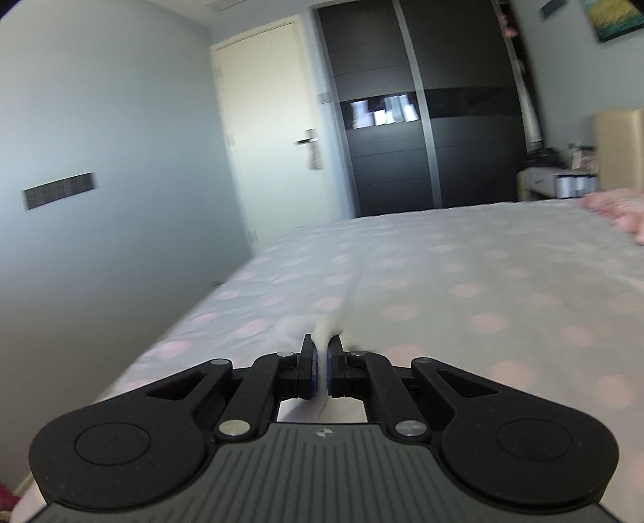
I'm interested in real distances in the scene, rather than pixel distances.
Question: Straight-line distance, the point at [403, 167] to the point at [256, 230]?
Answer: 1.34 meters

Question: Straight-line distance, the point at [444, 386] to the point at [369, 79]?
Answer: 2.38 meters

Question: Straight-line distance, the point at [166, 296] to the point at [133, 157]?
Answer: 0.81 meters

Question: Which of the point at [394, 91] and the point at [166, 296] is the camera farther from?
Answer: the point at [394, 91]

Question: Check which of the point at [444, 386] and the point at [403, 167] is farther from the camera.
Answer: the point at [403, 167]

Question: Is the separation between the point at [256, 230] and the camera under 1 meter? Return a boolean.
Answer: false

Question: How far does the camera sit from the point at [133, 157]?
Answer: 1.30 meters

